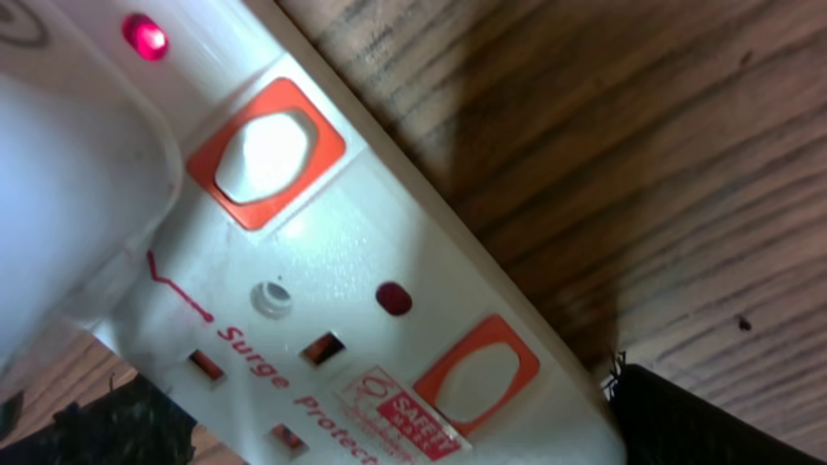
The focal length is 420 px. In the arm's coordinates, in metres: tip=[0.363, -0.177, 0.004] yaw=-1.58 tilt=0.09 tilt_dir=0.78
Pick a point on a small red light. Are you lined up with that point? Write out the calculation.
Small red light: at (145, 36)
Where the gripper would land: (409, 384)
Gap right in the picture ~ -0.038 m
Gap up in the picture ~ 0.071 m
Picture right, in the arm's axes = (cos(yaw), sin(yaw)) = (cos(-1.58), sin(-1.58)) = (-0.009, -1.000)
Picture up, in the arm's axes = (-sin(yaw), cos(yaw)) = (1.000, -0.009)
Move = gap right * picture right + gap up * picture up = -0.038 * (-0.009, -1.000) + 0.071 * (1.000, -0.009) = (0.071, 0.037) m
New position = tip + move = (0.363, -0.177) + (0.071, 0.037) = (0.434, -0.140) m
Length of the move = sqrt(0.071**2 + 0.037**2) = 0.080 m
Lined up (within 0.02 m)? 0.080 >= 0.02, so no
